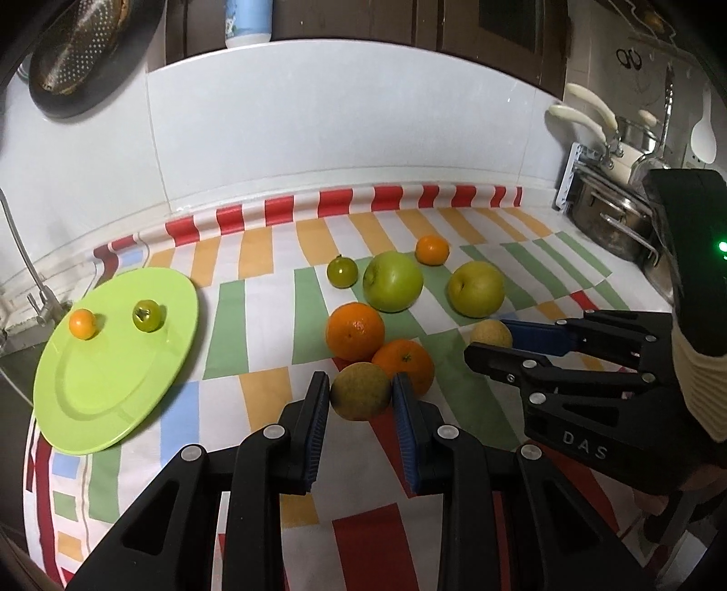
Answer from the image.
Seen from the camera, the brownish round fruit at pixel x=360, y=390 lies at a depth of 11.5cm.
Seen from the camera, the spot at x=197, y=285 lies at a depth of 25.6cm.
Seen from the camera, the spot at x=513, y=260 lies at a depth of 30.9cm.
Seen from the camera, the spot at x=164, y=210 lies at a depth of 29.5cm.
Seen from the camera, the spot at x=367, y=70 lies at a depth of 25.5cm.
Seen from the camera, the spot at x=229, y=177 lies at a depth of 30.4cm.
